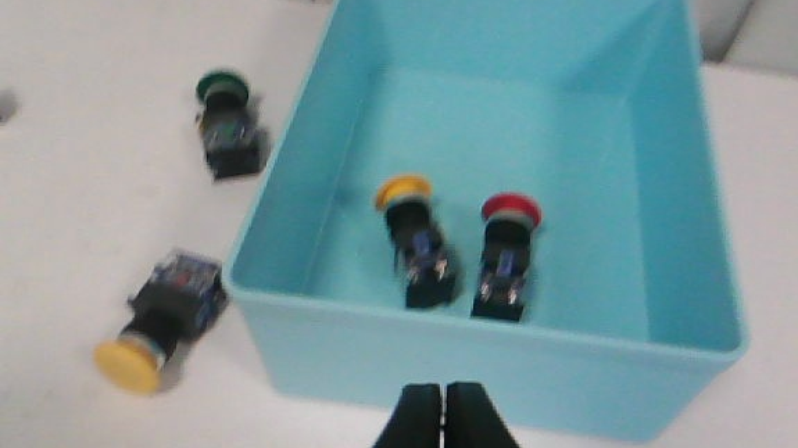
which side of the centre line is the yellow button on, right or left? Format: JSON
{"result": "left"}
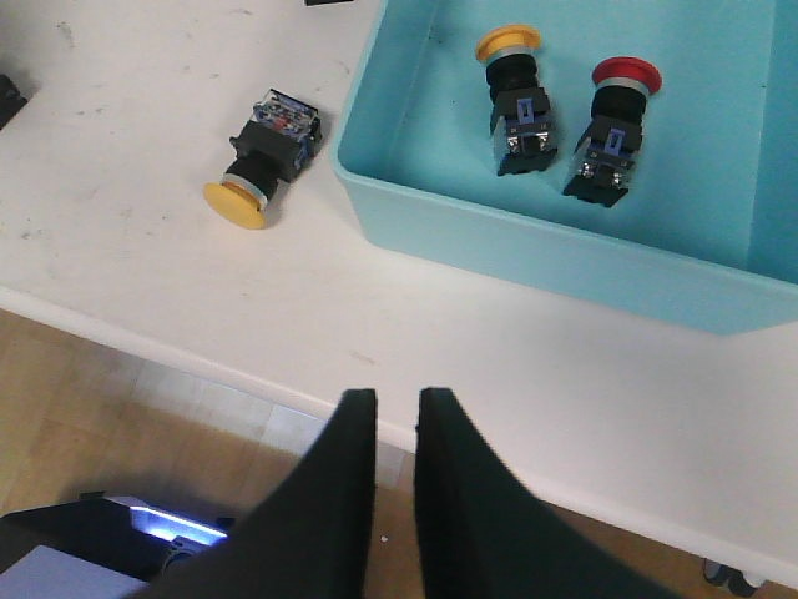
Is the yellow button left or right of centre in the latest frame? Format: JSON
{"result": "left"}
